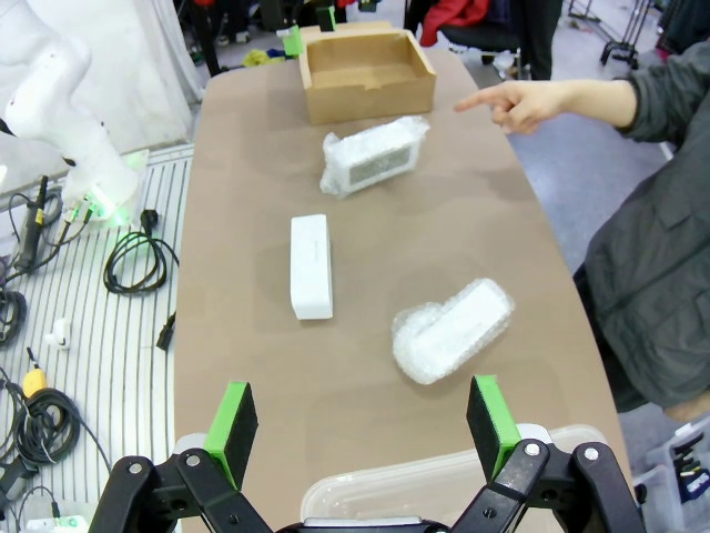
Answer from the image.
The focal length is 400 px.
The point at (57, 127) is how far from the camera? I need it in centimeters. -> 57.7 cm.
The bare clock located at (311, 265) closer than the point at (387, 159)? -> Yes.
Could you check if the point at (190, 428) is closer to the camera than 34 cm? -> No.
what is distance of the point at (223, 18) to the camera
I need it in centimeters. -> 230.8 cm.
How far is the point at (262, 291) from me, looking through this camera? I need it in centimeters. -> 57.0 cm.
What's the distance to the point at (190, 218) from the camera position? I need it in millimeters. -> 641 mm.
